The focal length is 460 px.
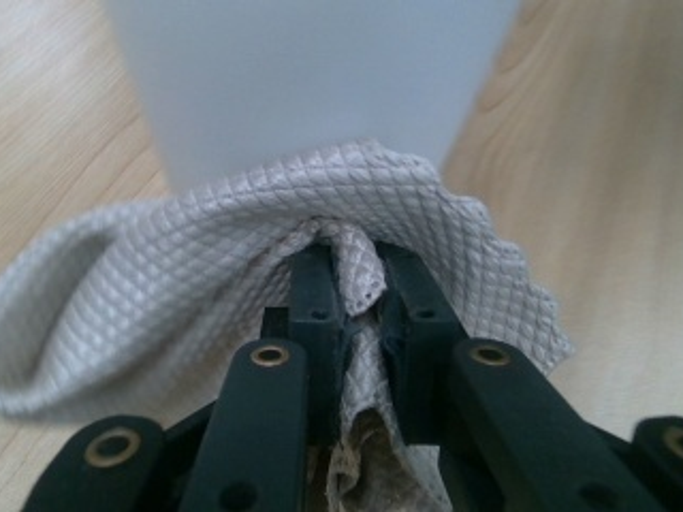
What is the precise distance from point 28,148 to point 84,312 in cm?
10.9

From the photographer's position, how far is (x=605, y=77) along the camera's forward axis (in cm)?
22.8

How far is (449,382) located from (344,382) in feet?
0.06

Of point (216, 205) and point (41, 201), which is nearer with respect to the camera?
point (216, 205)

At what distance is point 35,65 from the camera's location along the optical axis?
0.19 meters

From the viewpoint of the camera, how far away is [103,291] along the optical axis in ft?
0.34

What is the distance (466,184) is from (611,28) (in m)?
0.13

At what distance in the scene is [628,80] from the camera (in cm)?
22.9

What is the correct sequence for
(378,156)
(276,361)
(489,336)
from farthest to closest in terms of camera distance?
1. (489,336)
2. (378,156)
3. (276,361)

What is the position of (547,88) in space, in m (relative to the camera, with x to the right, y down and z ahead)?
(0.094, -0.077, 0.220)

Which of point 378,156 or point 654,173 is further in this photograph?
point 654,173

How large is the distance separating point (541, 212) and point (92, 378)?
6.58 inches

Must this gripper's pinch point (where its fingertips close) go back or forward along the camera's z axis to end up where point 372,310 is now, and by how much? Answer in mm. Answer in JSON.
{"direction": "back", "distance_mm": 23}

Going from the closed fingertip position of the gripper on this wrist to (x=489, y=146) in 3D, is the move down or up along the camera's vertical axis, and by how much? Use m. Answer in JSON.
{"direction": "up", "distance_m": 0.054}

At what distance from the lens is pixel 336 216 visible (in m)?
0.10

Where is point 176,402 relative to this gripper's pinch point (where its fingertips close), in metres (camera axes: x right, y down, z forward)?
(-0.045, 0.031, 0.006)

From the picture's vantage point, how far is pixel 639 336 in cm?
17.0

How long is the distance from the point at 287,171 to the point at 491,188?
0.12m

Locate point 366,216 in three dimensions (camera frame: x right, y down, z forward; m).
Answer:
(0.005, -0.008, 0.098)

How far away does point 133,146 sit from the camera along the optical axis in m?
0.18

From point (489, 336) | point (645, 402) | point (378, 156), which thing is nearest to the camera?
point (378, 156)

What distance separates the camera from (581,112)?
0.22 metres

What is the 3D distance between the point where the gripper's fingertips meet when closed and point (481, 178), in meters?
0.10

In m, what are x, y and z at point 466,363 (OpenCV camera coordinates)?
(0.018, 0.016, 0.071)

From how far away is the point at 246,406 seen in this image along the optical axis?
6.0cm

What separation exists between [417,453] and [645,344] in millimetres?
125
